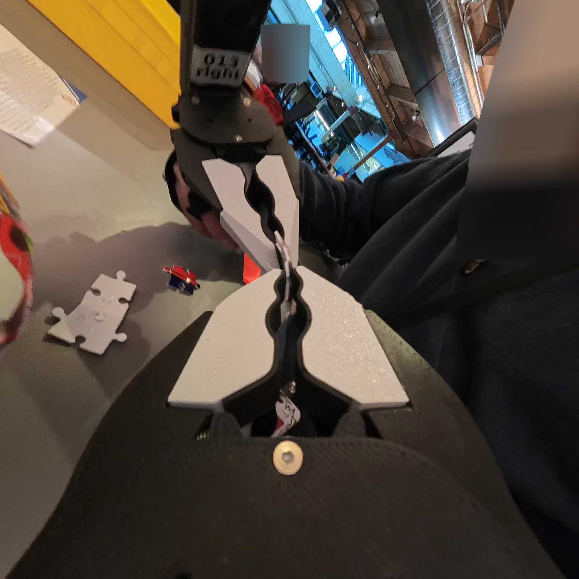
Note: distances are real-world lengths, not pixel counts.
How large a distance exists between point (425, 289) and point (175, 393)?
0.27m

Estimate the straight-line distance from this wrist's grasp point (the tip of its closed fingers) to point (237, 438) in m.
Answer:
0.10

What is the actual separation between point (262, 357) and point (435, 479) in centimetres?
4.9

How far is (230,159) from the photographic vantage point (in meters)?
0.19

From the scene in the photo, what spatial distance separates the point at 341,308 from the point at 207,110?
188 mm

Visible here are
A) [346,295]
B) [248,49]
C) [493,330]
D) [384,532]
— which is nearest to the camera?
[384,532]

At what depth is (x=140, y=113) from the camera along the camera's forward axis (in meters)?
0.36

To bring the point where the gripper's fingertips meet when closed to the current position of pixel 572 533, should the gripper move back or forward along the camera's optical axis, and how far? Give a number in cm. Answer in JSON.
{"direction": "forward", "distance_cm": 2.3}

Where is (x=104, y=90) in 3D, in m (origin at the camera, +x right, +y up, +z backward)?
(-0.246, 0.266, -0.324)

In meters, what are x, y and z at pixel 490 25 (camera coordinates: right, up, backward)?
(2.438, 3.198, -2.942)

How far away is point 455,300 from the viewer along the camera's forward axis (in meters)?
0.24

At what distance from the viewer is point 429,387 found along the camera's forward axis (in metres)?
0.07

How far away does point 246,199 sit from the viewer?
17.3cm

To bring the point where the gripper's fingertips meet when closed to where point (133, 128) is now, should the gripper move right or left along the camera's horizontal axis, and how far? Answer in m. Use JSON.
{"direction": "left", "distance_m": 0.209}

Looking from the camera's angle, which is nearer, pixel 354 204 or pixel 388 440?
pixel 388 440

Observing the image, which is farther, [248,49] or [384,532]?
[248,49]

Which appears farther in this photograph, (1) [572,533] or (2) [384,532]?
(1) [572,533]

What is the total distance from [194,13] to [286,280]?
15.8cm

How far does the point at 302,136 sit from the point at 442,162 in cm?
382.3

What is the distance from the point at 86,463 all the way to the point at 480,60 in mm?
5011

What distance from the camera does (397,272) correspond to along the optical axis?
29.5 centimetres

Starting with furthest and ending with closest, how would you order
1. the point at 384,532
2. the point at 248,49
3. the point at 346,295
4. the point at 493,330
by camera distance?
the point at 493,330
the point at 248,49
the point at 346,295
the point at 384,532

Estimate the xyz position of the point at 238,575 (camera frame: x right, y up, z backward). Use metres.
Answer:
(-0.008, -0.043, -0.036)

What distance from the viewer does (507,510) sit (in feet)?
0.15

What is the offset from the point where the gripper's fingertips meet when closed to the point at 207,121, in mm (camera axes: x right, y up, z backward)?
(-61, 115, -38)

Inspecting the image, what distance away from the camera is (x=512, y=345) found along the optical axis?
0.21 metres

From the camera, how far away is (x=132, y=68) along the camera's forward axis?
352mm
